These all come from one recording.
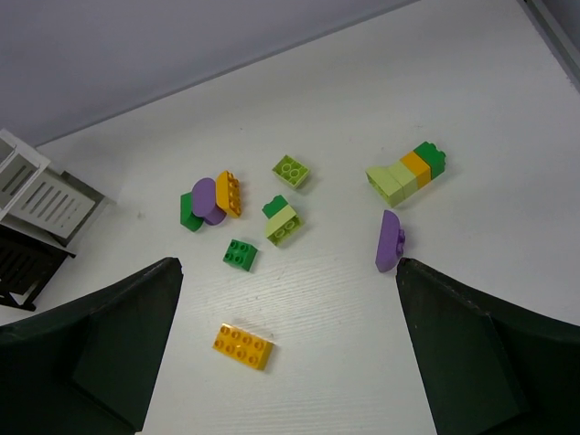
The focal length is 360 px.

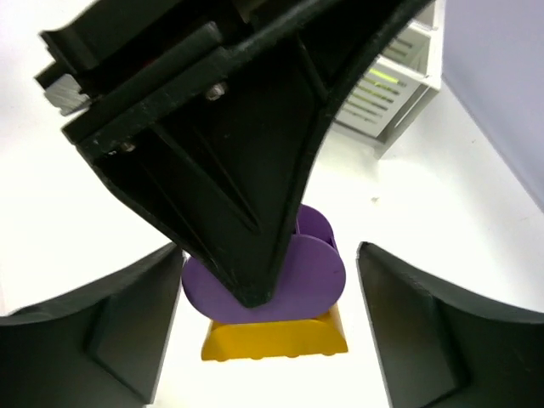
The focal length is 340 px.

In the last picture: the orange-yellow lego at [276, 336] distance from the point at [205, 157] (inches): 3.2
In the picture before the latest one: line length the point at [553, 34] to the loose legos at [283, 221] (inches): 17.3
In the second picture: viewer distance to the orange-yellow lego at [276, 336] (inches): 5.4
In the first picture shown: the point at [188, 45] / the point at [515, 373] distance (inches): 27.1
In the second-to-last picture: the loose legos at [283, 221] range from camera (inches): 17.2
